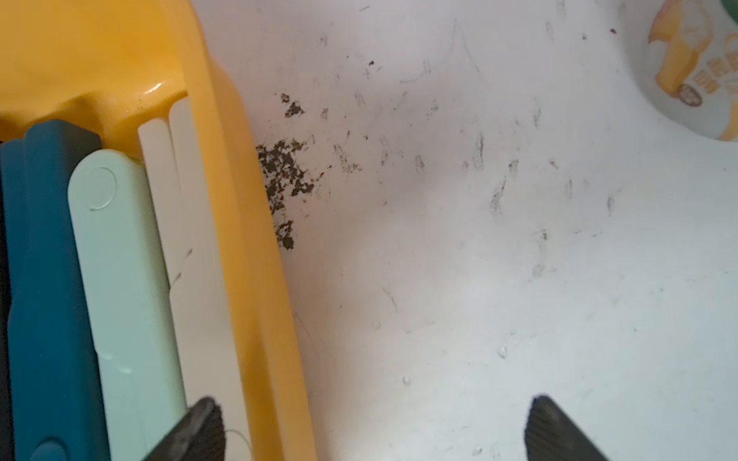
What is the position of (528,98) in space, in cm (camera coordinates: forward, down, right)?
(17.6, -5.4, 7.0)

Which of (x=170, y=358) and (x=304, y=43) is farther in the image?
(x=304, y=43)

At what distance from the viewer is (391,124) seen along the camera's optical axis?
18.5 cm

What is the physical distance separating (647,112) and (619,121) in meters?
0.012

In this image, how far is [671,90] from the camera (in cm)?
14.9

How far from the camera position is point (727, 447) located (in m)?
0.159

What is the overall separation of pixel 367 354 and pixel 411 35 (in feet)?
0.438

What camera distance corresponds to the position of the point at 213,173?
11.8 centimetres

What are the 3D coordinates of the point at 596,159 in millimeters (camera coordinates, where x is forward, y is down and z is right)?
(170, -28, 95)

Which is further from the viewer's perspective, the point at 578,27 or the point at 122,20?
the point at 578,27

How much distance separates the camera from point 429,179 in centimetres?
18.1

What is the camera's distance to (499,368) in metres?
0.173

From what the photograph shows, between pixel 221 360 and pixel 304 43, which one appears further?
pixel 304 43

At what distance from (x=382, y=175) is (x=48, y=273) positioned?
137mm

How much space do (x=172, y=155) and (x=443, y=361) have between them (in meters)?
0.133

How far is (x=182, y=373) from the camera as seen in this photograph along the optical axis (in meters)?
0.160

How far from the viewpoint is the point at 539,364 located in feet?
0.559

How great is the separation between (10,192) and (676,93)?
26.5 centimetres

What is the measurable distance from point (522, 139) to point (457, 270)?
0.194ft

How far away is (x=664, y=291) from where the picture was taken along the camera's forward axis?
0.164 metres

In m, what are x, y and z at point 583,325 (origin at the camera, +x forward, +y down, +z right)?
(0.168, 0.034, 0.085)
